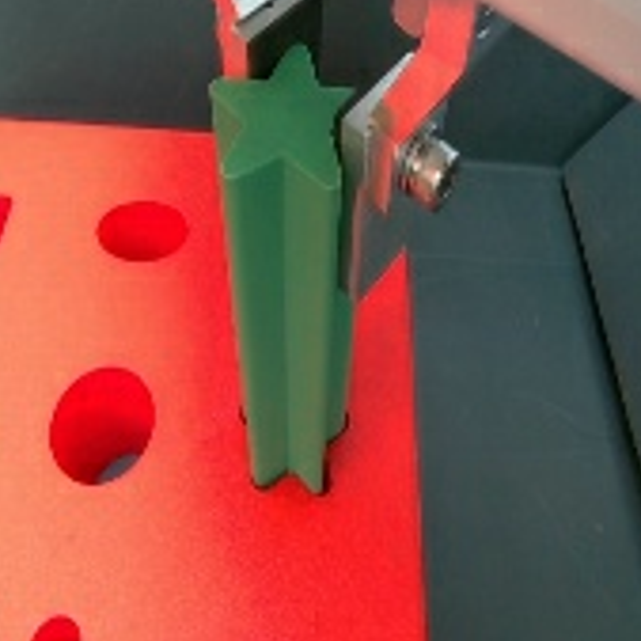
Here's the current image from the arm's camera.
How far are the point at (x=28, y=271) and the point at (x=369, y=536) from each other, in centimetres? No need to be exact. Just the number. 16
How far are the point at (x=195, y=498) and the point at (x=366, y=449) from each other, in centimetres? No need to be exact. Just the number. 6
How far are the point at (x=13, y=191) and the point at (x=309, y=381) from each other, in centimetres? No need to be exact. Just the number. 17
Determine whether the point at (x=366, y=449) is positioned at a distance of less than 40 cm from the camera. yes
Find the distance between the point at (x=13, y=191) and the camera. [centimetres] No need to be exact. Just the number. 25
